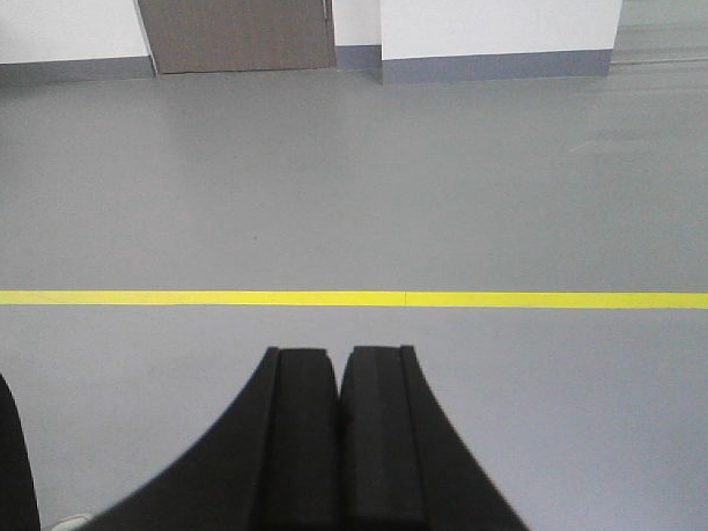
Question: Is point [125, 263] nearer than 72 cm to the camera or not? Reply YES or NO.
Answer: NO.

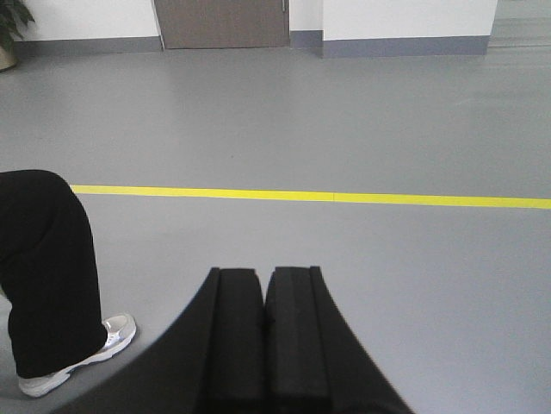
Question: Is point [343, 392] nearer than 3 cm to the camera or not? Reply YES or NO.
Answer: NO.

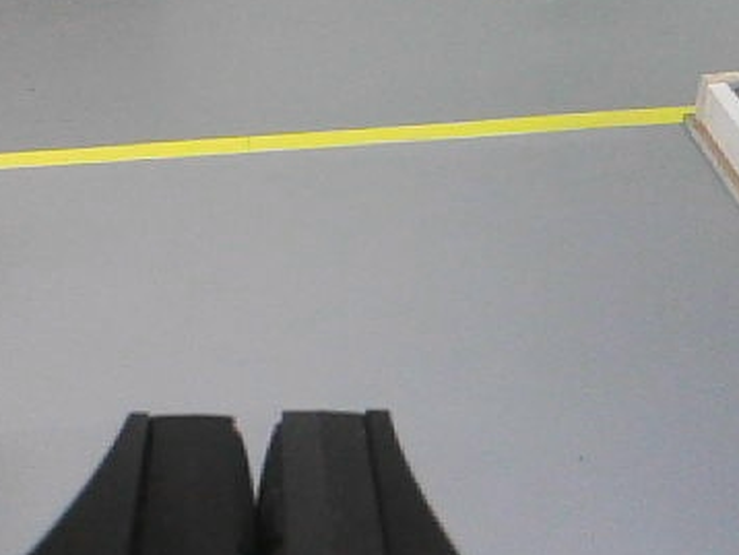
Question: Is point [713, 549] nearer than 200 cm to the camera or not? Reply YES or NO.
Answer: YES.

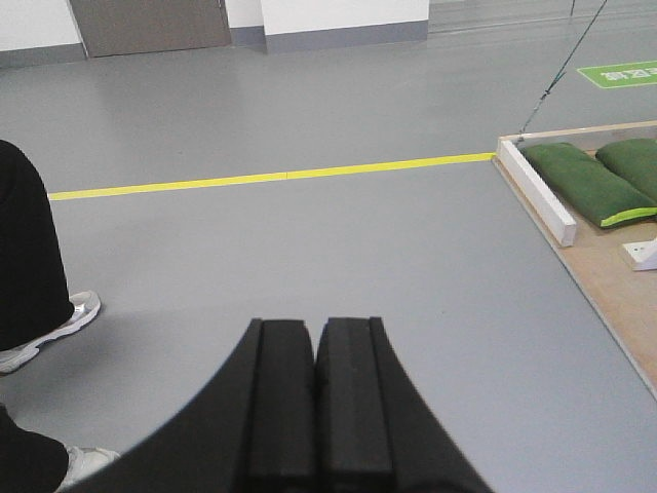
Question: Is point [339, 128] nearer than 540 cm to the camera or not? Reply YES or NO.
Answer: YES.

